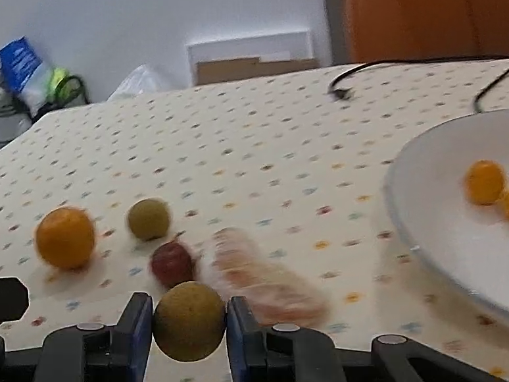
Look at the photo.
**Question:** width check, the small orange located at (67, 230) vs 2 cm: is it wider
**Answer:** Yes.

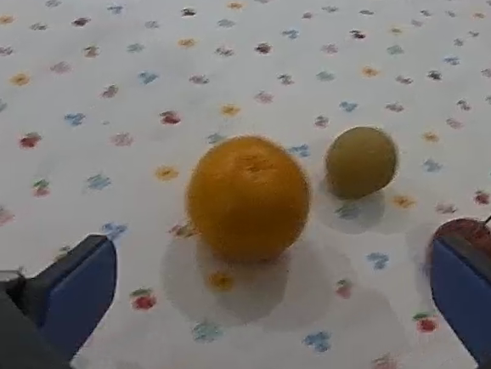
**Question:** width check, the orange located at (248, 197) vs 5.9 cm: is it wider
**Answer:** No.

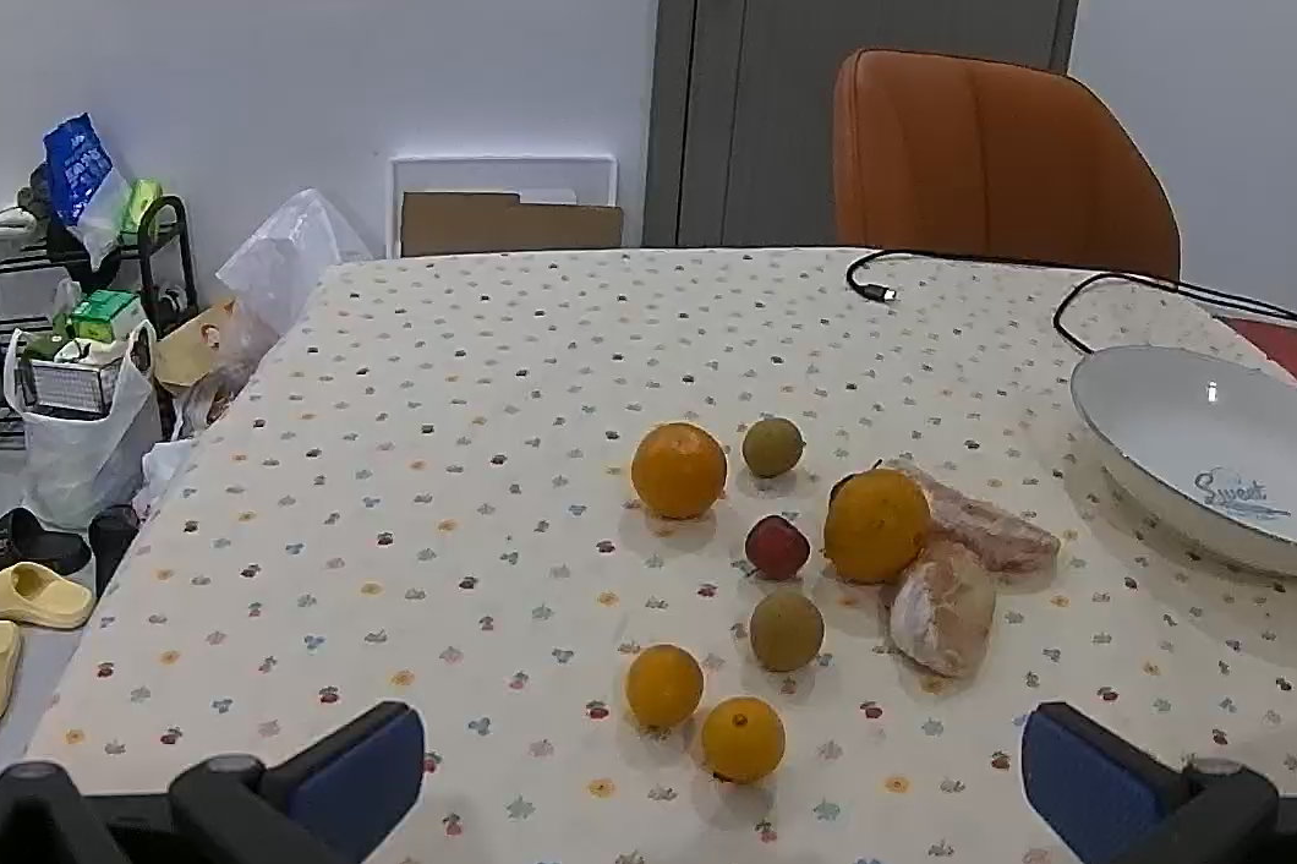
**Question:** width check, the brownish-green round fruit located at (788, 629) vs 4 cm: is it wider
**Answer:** No.

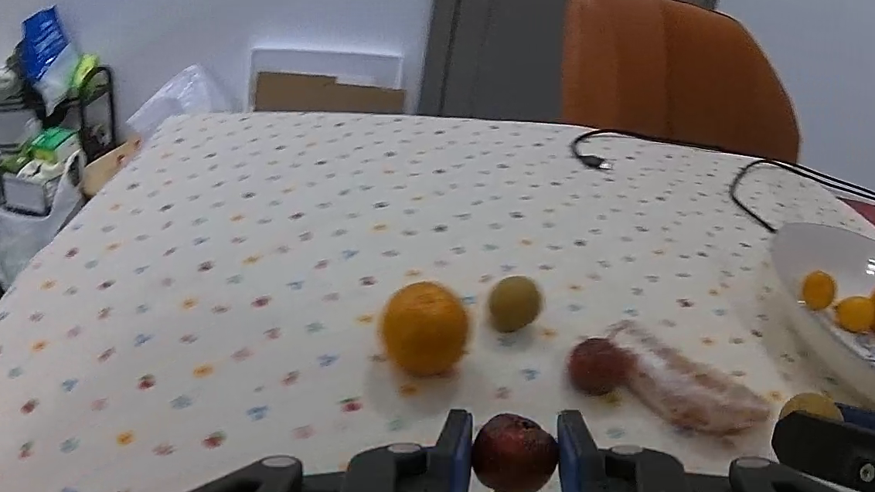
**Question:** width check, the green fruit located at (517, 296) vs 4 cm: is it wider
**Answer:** No.

